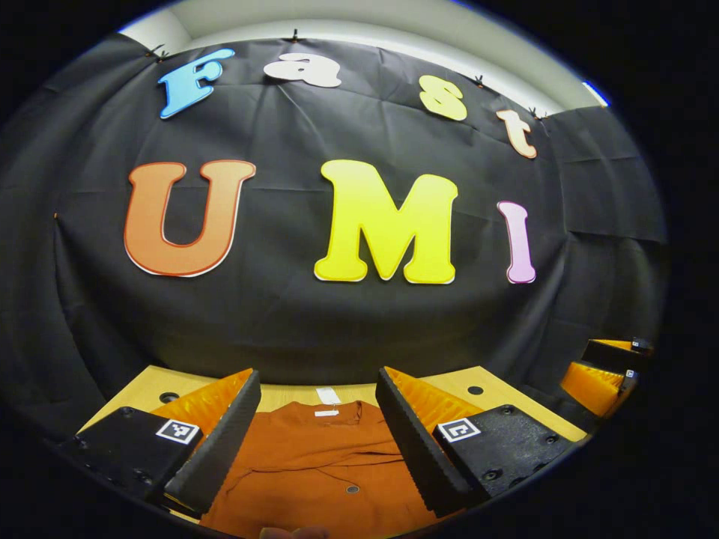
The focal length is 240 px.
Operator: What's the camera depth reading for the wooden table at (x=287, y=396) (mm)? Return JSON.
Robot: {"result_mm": 538}
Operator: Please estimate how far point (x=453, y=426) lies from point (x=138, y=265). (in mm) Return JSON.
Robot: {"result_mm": 623}
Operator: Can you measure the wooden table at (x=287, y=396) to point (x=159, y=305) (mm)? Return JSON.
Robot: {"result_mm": 425}
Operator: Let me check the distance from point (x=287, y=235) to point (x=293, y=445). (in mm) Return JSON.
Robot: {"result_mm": 513}
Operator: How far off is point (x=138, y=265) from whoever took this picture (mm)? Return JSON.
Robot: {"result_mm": 372}
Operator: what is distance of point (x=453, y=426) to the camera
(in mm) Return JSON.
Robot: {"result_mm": 67}
